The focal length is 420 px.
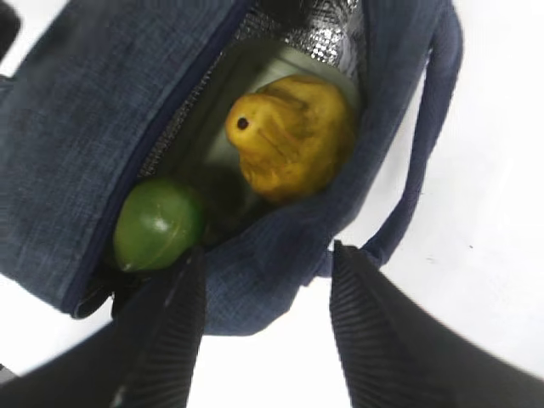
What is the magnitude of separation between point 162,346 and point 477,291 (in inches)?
12.44

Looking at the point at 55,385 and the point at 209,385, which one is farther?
the point at 209,385

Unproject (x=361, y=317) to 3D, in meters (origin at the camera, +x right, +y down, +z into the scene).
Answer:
(0.019, 0.028, 0.092)

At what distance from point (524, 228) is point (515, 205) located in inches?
0.76

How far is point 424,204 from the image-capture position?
339mm

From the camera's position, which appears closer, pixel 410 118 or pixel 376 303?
pixel 376 303

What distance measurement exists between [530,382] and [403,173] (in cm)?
29.2

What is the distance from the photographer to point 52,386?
6.0 centimetres

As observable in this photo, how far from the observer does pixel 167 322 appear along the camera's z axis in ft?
0.267

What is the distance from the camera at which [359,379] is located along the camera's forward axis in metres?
0.095

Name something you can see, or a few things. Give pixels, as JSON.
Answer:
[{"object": "pale green lunch box lid", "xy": [292, 60]}]

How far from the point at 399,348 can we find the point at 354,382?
1.32 inches

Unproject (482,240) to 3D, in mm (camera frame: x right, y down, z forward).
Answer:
(167, 41, 336)

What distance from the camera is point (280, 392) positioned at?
32.0 cm

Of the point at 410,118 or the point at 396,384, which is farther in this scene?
the point at 410,118

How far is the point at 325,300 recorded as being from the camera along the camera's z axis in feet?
1.078

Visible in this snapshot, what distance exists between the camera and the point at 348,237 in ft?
1.098

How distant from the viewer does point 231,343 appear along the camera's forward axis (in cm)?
32.4
